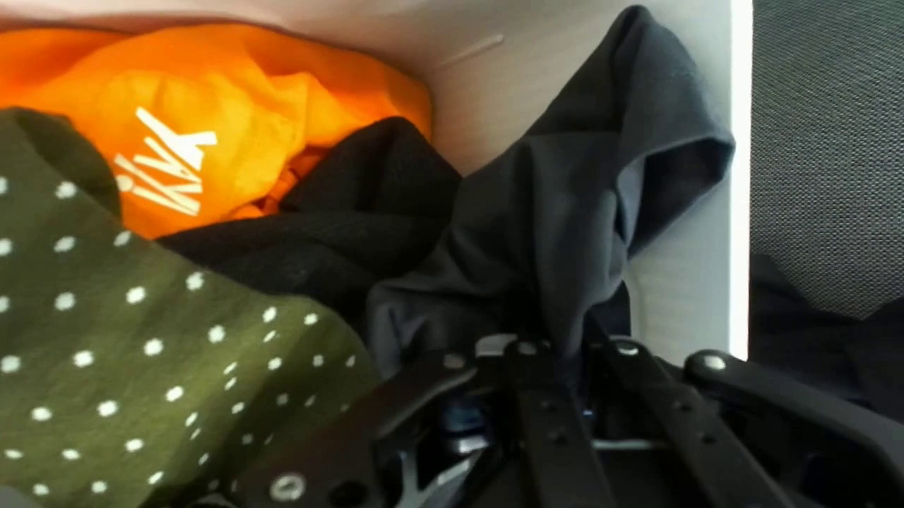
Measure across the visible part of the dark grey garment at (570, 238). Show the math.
True size ≈ 4.9 cm
Endpoints: (485, 167), (621, 281)
Size in pixels = √((621 - 485)² + (281 - 167)²) = 177 px
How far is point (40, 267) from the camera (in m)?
0.12
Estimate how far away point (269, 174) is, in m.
0.17
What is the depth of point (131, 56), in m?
0.15
